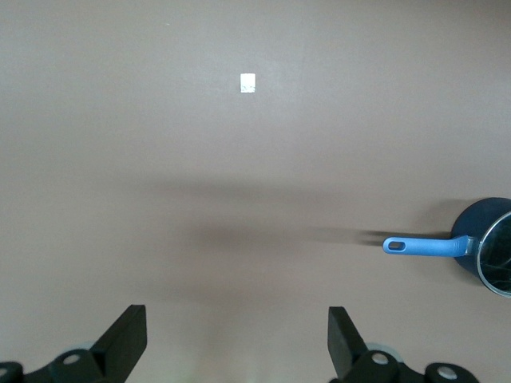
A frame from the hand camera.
<question>What forward advance puts the fingertips level with the small white tag located at (x=248, y=83)?</question>
<answer>Along where the gripper points, the separation between its tips and the small white tag located at (x=248, y=83) is 0.389 m.</answer>
<question>Find how much the small white tag located at (x=248, y=83) is above or below the end effector axis, per the wrist camera.</question>
<answer>The TCP, moving up or down in the tool frame to center on the small white tag located at (x=248, y=83), needs to go 0.222 m up.</answer>
